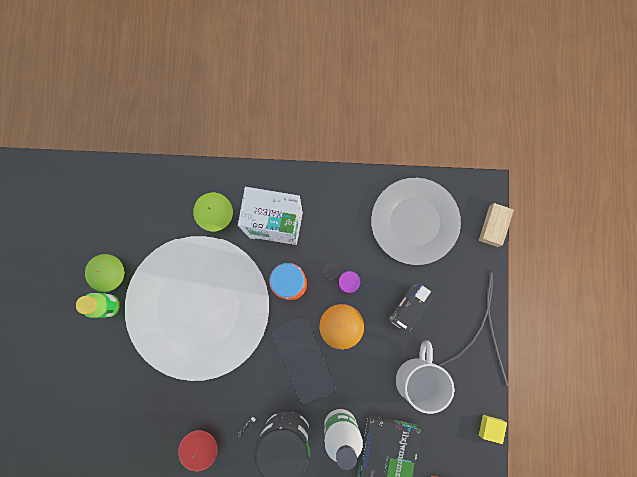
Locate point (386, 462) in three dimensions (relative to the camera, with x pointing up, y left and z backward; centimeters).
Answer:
(-39.4, -12.0, -98.5)

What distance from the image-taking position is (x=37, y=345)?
105.1 centimetres

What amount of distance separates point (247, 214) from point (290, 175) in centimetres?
20.1

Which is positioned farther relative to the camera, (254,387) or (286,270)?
(254,387)

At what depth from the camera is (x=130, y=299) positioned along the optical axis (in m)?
1.05

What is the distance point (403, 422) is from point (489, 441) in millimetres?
161

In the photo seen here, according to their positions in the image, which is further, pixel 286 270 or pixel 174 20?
pixel 174 20

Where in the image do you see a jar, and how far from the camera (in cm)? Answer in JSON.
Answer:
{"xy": [283, 446], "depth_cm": 87.9}

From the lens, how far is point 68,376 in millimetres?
1043

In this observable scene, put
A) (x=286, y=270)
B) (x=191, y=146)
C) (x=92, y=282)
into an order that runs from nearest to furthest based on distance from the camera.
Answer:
1. (x=286, y=270)
2. (x=92, y=282)
3. (x=191, y=146)

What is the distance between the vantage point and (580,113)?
71.31 inches

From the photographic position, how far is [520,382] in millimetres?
1702

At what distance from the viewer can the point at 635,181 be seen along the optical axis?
178.2 centimetres

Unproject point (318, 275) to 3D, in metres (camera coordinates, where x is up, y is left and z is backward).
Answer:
(-0.071, 0.001, -1.067)

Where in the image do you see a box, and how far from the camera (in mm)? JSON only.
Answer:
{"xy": [270, 216], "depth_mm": 920}

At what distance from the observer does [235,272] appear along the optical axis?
3.474 feet

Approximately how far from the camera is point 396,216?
3.537 feet

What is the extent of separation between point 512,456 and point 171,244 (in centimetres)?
123.0

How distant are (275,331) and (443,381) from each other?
1.037 feet
